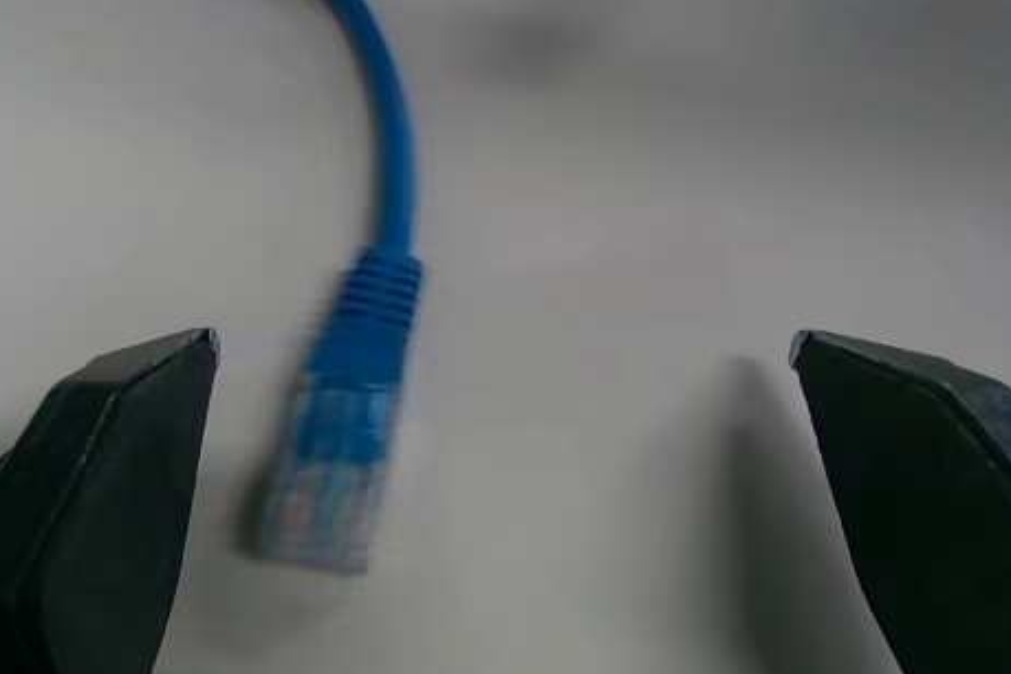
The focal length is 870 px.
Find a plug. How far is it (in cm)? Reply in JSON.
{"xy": [322, 494], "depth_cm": 9.3}
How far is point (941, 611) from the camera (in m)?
0.07
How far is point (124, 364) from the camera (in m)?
0.08
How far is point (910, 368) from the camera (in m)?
0.08
